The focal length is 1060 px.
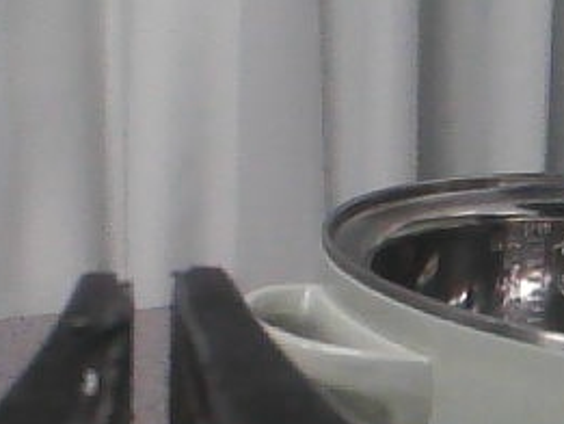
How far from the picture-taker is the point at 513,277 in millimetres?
478

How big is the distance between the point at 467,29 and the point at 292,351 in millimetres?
568

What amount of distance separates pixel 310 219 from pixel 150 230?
11.7cm

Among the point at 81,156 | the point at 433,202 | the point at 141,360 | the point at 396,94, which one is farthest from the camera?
the point at 396,94

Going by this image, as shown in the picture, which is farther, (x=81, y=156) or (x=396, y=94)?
(x=396, y=94)

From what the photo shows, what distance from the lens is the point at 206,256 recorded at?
29.31 inches

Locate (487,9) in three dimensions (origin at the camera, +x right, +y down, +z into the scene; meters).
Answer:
(0.156, -0.154, 0.827)

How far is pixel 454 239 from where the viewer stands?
0.462m

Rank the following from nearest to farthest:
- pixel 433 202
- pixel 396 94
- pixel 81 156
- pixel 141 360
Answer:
pixel 433 202, pixel 141 360, pixel 81 156, pixel 396 94

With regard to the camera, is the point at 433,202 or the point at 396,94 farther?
the point at 396,94

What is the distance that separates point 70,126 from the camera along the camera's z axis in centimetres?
69.5

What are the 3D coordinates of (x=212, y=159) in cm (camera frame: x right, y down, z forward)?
(-4.7, -3.6, 72.6)

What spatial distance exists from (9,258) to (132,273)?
88mm

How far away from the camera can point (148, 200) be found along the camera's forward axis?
726 mm

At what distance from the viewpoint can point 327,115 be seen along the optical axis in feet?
2.574

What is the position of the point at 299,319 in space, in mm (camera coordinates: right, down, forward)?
(5, 35, 364)

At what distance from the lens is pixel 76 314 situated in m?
0.100

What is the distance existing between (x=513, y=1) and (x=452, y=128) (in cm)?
10.8

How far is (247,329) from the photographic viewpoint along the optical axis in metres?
0.099

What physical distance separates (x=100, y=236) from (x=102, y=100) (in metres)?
0.094

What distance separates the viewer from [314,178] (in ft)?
2.513

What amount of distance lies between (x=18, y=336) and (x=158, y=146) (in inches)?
6.13
